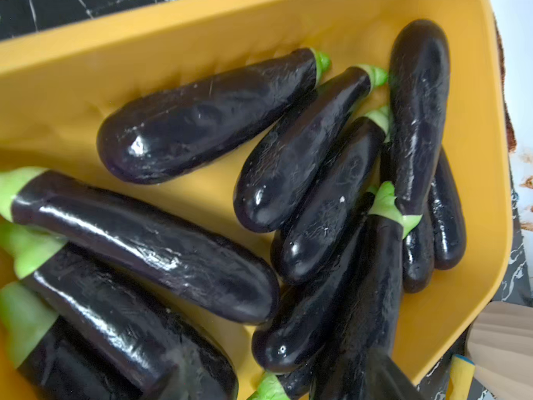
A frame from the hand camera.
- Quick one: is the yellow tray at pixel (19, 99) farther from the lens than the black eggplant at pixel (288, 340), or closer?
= closer
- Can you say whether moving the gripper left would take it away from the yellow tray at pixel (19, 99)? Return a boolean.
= False
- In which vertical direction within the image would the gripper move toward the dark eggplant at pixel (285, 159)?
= up
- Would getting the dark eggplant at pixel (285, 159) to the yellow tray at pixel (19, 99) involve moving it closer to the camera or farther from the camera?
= closer
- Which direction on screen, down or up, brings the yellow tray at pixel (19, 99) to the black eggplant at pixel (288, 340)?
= down
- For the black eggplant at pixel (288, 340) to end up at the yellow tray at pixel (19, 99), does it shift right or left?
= left
